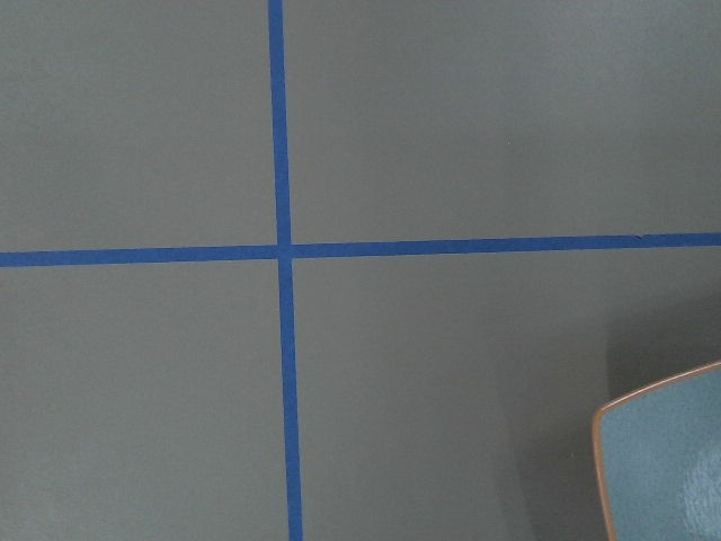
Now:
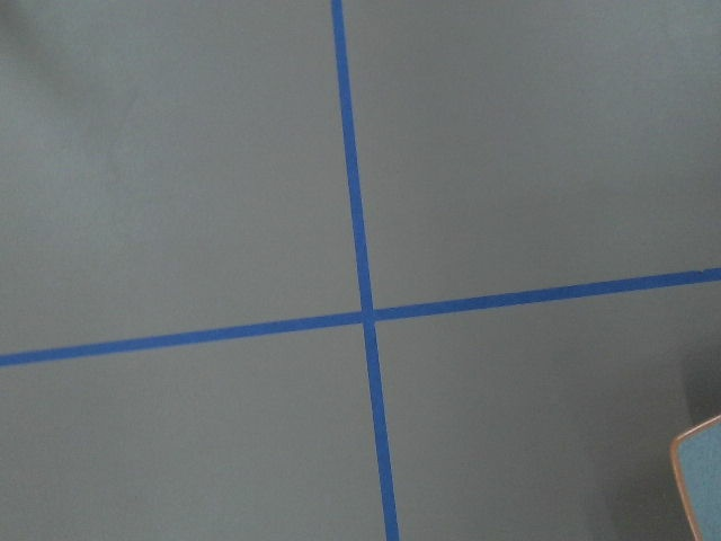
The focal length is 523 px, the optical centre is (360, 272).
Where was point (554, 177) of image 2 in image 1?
[507, 115]
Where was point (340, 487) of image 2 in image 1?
[238, 439]
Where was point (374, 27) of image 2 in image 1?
out of view
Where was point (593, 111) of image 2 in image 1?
[557, 45]
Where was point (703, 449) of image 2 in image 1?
[624, 420]
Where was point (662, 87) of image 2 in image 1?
[632, 29]
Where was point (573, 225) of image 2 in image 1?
[520, 172]
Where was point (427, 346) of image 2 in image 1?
[349, 291]
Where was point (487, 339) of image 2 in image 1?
[414, 288]
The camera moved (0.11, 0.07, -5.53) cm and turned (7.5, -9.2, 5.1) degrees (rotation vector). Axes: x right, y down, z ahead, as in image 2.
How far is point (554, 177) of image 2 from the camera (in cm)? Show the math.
In image 1: (507, 115)
Lens distortion: small
Corrected for the turn = (507, 115) rotated by (-7.5, 9.2, -5.1) degrees = (584, 164)
Shift in x = 584 − 554 = 30 px
Pixels from centre = 584 − 360 = 224 px
Depth = (focal length × move right − pixels from centre × move ahead) ÷ shift = (523 × 0.11 − 224 × (-5.53)) ÷ 30 = (57.53 − (-1238.72)) ÷ 30 = 1296.25 ÷ 30 = 43.2 cm
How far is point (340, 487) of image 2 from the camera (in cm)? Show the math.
In image 1: (238, 439)
Lens distortion: small
Corrected for the turn = (238, 439) rotated by (-7.5, 9.2, -5.1) degrees = (339, 520)
Shift in y = 520 − 487 = 33 px
Pixels from centre = 520 − 272 = 248 px
Depth = (focal length × move down − pixels from centre × move ahead) ÷ shift = (523 × 0.07 − 248 × (-5.53)) ÷ 33 = (36.61 − (-1371.44)) ÷ 33 = 1408.05 ÷ 33 = 42.7 cm
